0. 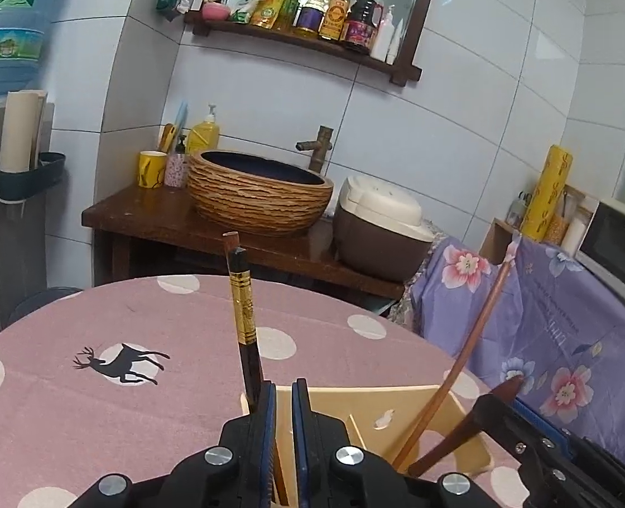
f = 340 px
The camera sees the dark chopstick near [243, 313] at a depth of 0.141 metres.
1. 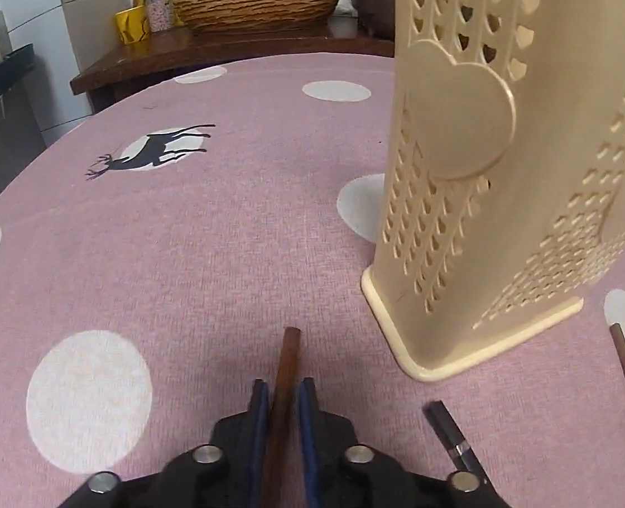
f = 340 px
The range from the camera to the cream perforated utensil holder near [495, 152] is 0.063 metres.
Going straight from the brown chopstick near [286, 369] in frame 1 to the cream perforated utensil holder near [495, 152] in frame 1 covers 0.106 metres.
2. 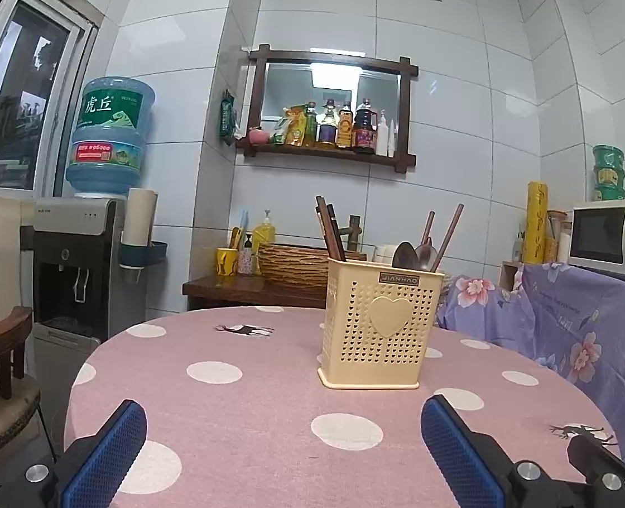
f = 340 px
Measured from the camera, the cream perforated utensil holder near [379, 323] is 0.397 metres away.
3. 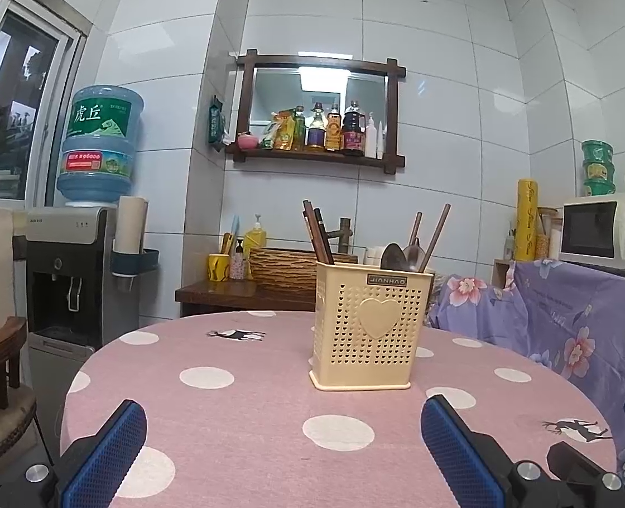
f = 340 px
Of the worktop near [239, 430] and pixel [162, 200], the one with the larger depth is pixel [162, 200].
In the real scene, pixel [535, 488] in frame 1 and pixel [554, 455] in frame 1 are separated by 0.019 metres, point to point.
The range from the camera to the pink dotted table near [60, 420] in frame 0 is 0.227 metres.
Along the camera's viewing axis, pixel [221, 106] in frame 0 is 1.034 metres out.
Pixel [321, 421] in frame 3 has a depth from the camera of 0.319 metres.
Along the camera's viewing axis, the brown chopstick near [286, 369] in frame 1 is 0.129 metres out.
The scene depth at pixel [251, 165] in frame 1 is 0.230 metres.
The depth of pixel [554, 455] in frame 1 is 0.103 metres.
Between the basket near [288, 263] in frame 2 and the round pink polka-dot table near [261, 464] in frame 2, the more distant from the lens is the basket.
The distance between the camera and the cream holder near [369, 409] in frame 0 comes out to 0.191 metres.
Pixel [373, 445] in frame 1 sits 0.111 metres from the camera.
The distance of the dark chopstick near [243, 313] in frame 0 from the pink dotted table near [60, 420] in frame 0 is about 0.255 metres.
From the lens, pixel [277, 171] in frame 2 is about 1.480 metres away.
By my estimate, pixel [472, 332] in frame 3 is 0.948 metres from the camera.
